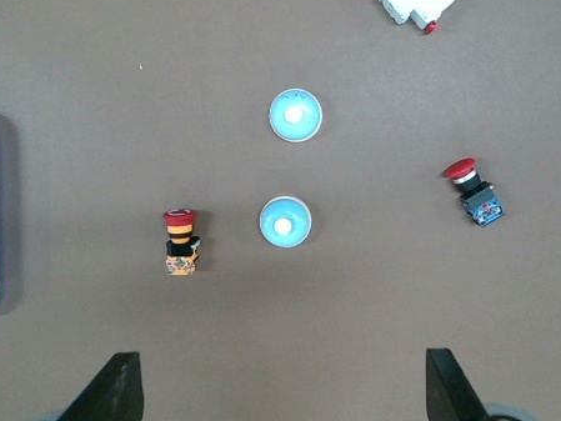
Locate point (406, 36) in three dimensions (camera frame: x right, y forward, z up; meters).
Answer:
(0.151, 0.559, 0.208)

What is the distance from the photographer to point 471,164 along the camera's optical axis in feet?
1.794

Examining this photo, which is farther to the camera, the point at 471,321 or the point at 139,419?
the point at 471,321

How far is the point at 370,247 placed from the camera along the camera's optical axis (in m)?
0.604

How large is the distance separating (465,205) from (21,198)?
0.560 meters

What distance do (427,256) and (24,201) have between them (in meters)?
0.521

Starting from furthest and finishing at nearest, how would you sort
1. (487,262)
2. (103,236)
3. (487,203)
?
(103,236)
(487,262)
(487,203)

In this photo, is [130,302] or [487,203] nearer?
[487,203]

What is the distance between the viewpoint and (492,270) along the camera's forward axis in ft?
1.940

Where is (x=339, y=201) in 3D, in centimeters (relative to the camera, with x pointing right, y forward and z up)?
(7.4, 60.0, 1.1)

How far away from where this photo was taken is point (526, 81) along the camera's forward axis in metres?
0.551

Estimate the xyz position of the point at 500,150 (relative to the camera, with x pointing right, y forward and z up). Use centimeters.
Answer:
(26.8, 56.8, 7.3)

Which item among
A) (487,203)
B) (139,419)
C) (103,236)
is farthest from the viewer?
(103,236)

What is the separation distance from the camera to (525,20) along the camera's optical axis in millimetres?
540

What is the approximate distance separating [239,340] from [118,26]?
0.424 m

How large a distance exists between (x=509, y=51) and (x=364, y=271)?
32.0cm

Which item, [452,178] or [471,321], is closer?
[452,178]

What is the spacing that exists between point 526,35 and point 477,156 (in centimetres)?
15.4

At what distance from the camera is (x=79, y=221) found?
64.2 cm

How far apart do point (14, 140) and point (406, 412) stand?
0.616 metres

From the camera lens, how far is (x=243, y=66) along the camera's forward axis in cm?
58.7

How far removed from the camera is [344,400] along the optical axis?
2.099 ft

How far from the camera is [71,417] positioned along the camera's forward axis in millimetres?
122
